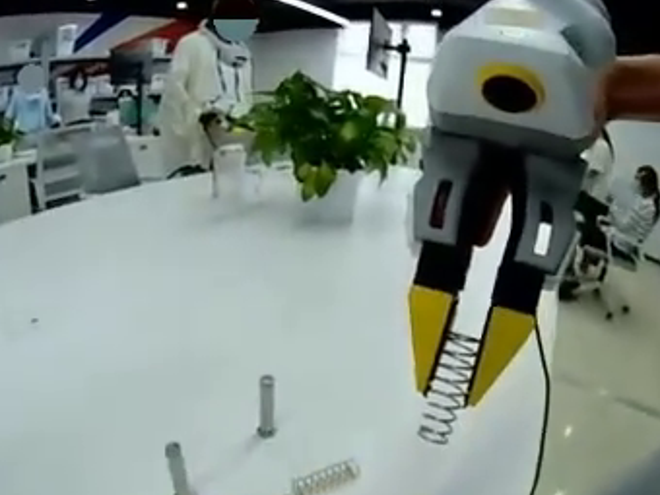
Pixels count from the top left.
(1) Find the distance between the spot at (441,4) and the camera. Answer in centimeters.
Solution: 469.0 cm
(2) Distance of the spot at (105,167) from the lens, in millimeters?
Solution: 2300 mm
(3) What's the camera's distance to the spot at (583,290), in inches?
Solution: 113.1 in
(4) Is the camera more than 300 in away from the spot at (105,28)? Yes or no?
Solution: No
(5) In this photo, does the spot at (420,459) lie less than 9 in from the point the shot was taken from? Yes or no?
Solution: No
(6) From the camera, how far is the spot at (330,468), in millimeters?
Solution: 278 mm
